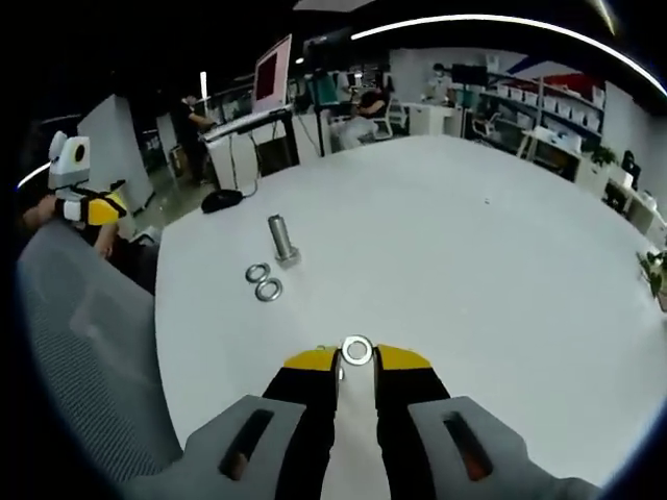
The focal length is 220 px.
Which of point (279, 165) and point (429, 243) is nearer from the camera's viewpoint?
point (429, 243)

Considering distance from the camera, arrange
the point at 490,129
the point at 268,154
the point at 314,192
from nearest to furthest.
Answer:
the point at 314,192 → the point at 268,154 → the point at 490,129

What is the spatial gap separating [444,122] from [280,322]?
4044 mm

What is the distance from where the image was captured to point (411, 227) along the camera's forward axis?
1.081ft

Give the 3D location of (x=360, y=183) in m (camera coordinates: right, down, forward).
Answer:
(0.024, -0.142, 0.470)

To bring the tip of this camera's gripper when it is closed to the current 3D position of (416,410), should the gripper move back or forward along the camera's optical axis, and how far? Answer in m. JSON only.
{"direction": "back", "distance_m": 0.077}

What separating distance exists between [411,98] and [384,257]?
5579 mm

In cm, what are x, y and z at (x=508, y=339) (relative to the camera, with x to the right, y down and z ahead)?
(16.6, 9.5, 17.1)

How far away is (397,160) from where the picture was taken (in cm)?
58.2

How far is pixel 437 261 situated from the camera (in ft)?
0.883

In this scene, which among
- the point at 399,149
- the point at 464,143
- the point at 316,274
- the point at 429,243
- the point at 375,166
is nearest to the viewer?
the point at 316,274

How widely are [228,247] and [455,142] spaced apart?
94.3 centimetres

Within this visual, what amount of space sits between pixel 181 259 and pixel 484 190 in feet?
2.118

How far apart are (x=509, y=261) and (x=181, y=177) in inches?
225.75

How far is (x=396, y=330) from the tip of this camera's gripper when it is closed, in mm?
86

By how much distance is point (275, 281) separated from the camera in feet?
0.860

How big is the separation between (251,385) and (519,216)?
0.505 m

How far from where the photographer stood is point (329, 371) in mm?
80

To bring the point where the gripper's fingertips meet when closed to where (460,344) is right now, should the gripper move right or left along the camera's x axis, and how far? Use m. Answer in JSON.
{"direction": "right", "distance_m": 0.097}

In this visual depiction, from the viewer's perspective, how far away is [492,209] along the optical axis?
0.361 meters

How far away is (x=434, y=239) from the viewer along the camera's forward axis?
0.305 meters

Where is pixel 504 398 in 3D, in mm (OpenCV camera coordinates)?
(141, 136, 125)

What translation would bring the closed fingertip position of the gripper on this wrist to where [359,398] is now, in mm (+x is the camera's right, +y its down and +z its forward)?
(-3, 71, 26)

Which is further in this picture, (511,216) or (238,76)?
(238,76)

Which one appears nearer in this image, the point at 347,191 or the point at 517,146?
the point at 347,191

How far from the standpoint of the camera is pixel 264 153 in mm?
2013

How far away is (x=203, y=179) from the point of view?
3096mm
